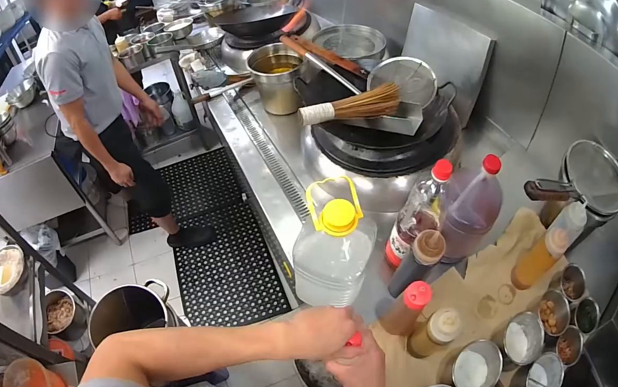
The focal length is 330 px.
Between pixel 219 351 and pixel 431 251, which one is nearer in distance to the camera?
pixel 219 351

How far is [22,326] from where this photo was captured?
553mm

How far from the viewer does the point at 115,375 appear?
10.57 inches

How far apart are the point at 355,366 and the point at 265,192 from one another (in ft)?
1.92

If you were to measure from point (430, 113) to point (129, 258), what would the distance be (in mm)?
1730

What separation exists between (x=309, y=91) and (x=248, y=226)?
1053 millimetres

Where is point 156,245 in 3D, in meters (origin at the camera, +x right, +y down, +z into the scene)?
(-0.866, 0.323, 1.728)

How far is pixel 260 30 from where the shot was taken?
1396 mm

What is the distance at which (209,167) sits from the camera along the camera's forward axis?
205.1cm

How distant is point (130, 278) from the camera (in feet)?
5.21

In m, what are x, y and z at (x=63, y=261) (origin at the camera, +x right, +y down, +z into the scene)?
(-1.339, 0.442, 1.429)

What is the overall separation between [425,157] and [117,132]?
1225mm

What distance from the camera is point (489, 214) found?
0.61 meters

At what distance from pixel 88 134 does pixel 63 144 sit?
39.7 cm

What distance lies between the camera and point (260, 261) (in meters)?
1.71

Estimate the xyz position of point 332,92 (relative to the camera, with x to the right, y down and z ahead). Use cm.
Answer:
(9.1, -34.5, 110.5)

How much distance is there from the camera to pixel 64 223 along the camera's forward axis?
1589 mm

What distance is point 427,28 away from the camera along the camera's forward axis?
1093mm

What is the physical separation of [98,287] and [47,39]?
53.37 inches
